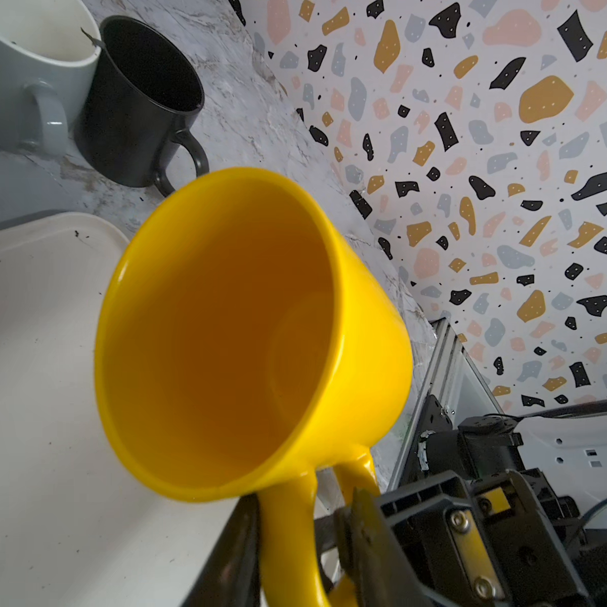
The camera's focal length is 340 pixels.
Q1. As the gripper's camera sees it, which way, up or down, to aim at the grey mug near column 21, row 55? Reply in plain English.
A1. In the picture, up.

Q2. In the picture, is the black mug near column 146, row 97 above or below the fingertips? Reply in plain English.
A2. The black mug near column 146, row 97 appears above the fingertips in the picture.

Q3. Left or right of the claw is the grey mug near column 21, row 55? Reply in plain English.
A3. Left.

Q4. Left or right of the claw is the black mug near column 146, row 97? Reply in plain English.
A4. I'd say left.

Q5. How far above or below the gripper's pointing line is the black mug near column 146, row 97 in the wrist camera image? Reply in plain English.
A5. It's 11.2 centimeters up.

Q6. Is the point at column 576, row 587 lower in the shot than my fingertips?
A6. Yes.

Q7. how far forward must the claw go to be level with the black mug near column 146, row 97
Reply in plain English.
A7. Around 23.9 centimeters forward.

